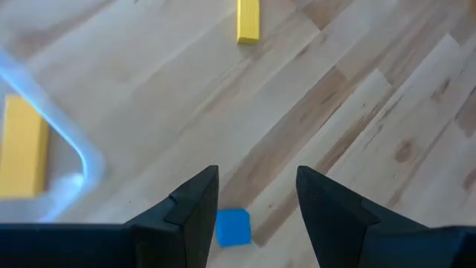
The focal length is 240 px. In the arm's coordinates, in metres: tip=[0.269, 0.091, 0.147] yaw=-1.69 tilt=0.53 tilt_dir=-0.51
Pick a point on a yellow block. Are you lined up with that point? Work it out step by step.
Yellow block: at (21, 145)
Where the gripper would land: (217, 174)
Offset right in the image ≈ -0.179 m
Offset up in the image ≈ 0.027 m
Image right, in the arm's axes = (cos(yaw), sin(yaw)) = (cos(-1.69), sin(-1.69)) = (-0.119, -0.993)
Image up, in the arm's axes = (-sin(yaw), cos(yaw)) = (0.993, -0.119)
Move = offset right × image right + offset up × image up = -0.179 × (-0.119, -0.993) + 0.027 × (0.993, -0.119) = (0.048, 0.175) m
Goal = tip + move = (0.269, 0.091) + (0.048, 0.175) = (0.317, 0.266) m
Length of the move = √(0.048² + 0.175²) = 0.181 m
Lined up (within 0.02 m)? 0.181 ≥ 0.02, so no
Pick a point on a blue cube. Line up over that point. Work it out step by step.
Blue cube: at (233, 228)
Where the gripper would land: (217, 174)
Offset right in the image ≈ 0.013 m
Offset up in the image ≈ -0.053 m
Image right, in the arm's axes = (cos(yaw), sin(yaw)) = (cos(-1.69), sin(-1.69)) = (-0.119, -0.993)
Image up, in the arm's axes = (-sin(yaw), cos(yaw)) = (0.993, -0.119)
Move = offset right × image right + offset up × image up = 0.013 × (-0.119, -0.993) + (-0.053) × (0.993, -0.119) = (-0.054, -0.007) m
Goal = tip + move = (0.269, 0.091) + (-0.054, -0.007) = (0.215, 0.084) m
Length of the move = √((-0.054)² + (-0.007)²) = 0.054 m
Lined up to begin with (within 0.02 m)? 0.054 ≥ 0.02, so no
